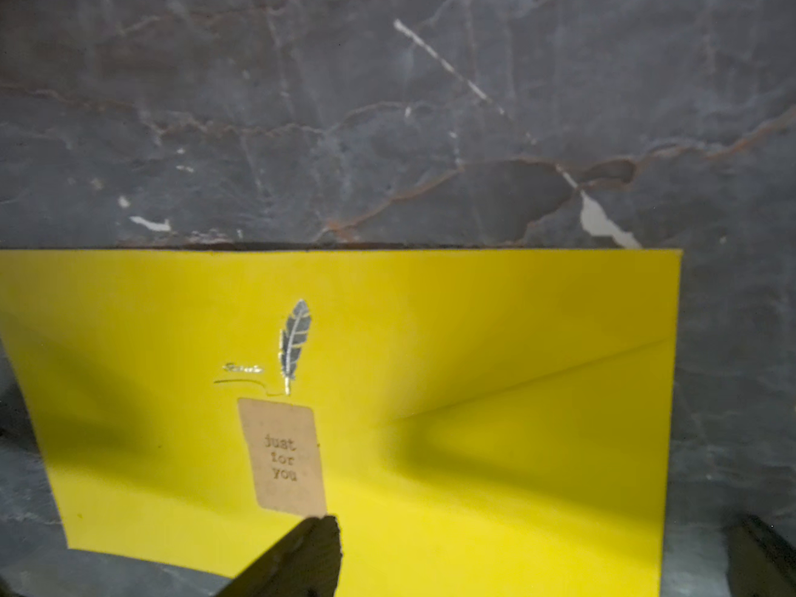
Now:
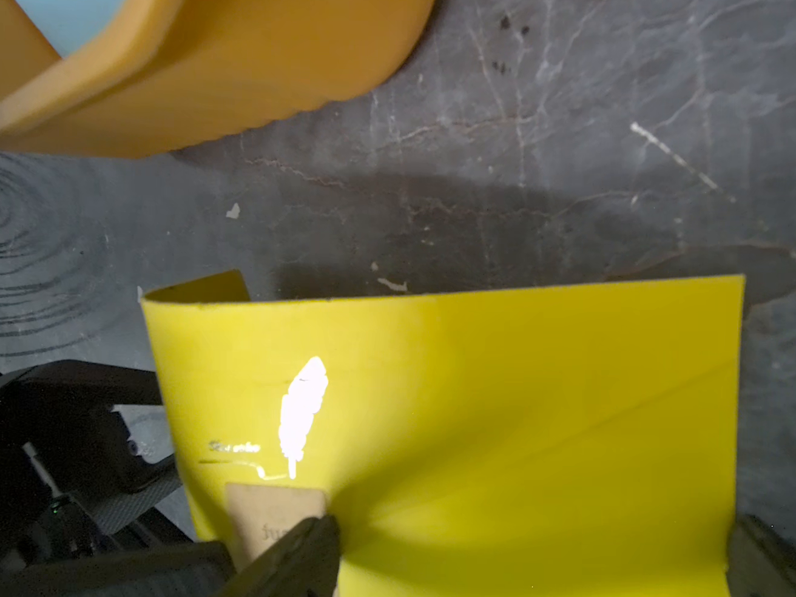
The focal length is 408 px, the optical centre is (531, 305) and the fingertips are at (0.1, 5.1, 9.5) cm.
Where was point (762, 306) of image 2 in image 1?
[536, 222]
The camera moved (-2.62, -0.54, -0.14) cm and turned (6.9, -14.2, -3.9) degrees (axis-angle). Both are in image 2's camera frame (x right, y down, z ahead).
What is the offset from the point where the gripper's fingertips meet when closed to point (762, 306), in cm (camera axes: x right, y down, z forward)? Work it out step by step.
In image 1: (536, 222)
Lens distortion: small
With the camera's turn undone = (536, 222) rotated by (-6.9, 14.2, 3.9) degrees = (643, 274)
Disparity in x = 643 - 762 = -119 px
Pixels from centre = 643 - 531 = 112 px
Depth = (focal length · move right - pixels from centre · move ahead) / disparity = (408 · (-2.62) - 112 · (-0.14)) / (-119) = (-1068.96 - (-15.68)) / (-119) = -1053.28 / (-119) = 8.9 cm
Right of the camera = (x - centre x) · depth / focal length = (762 - 531) · 8.9 / 408 = 5.0 cm
Down from the camera = (y - centre y) · depth / focal length = (306 - 305) · 8.9 / 408 = 0.0 cm
Offset = (right, down, depth) - fingertips = (5.0, 0.0, 8.9) - (0.1, 5.1, 9.5) = (4.9, -5.1, -0.6) cm
If I closed now, would that point be between the fingertips? no
